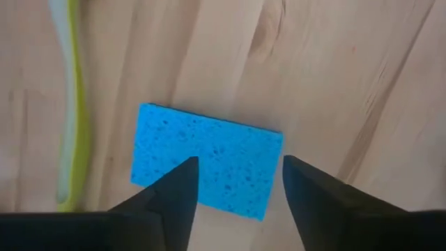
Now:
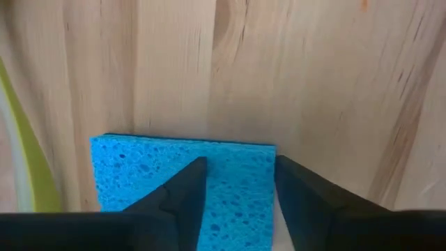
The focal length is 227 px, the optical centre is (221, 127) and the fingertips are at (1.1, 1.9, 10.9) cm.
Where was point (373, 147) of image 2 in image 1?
[345, 143]
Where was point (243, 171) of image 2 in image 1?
[258, 147]
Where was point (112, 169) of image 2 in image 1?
[154, 131]
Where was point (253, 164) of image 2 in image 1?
[266, 142]
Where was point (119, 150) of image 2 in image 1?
[164, 117]
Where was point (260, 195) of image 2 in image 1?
[267, 166]
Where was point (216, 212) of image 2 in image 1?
[231, 175]
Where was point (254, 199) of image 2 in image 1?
[262, 169]
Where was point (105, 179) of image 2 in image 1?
[145, 139]
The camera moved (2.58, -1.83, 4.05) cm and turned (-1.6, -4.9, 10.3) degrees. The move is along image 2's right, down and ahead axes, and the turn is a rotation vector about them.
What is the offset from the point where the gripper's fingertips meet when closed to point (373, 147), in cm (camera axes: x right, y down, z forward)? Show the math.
Match in image 1: (345, 143)
Lens distortion: small
Without the rotation = (345, 143) rotated by (1.6, 4.9, -10.3) degrees = (372, 112)
Parallax in y = 112 - 147 = -35 px
Pixels from centre = 112 - 127 = -15 px
Depth = (focal length * move down - pixels from centre * move ahead) / parallax = (227 * (-1.83) - (-15) * 4.05) / (-35) = (-415.41 - (-60.75)) / (-35) = -354.66 / (-35) = 10.1 cm
Right of the camera = (x - centre x) * depth / focal length = (373 - 221) * 10.1 / 227 = 6.8 cm
Down from the camera = (y - centre y) * depth / focal length = (147 - 127) * 10.1 / 227 = 0.9 cm
From the fingertips = (right, down, depth) - fingertips = (6.8, 0.9, 10.1) - (1.1, 1.9, 10.9) = (5.7, -1.0, -0.8) cm
Between the fingers? no
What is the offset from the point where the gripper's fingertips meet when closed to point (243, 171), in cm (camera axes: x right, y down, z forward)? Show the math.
Match in image 1: (258, 147)
Lens distortion: small
Without the rotation = (258, 147) rotated by (1.6, 4.9, -10.3) degrees = (281, 132)
Parallax in y = 132 - 171 = -39 px
Pixels from centre = 132 - 127 = 5 px
Depth = (focal length * move down - pixels from centre * move ahead) / parallax = (227 * (-1.83) - 5 * 4.05) / (-39) = (-415.41 - 20.25) / (-39) = -435.66 / (-39) = 11.2 cm
Right of the camera = (x - centre x) * depth / focal length = (243 - 221) * 11.2 / 227 = 1.1 cm
Down from the camera = (y - centre y) * depth / focal length = (171 - 127) * 11.2 / 227 = 2.2 cm
From the fingertips = (right, down, depth) - fingertips = (1.1, 2.2, 11.2) - (1.1, 1.9, 10.9) = (0.0, 0.3, 0.3) cm
Between the fingers? yes
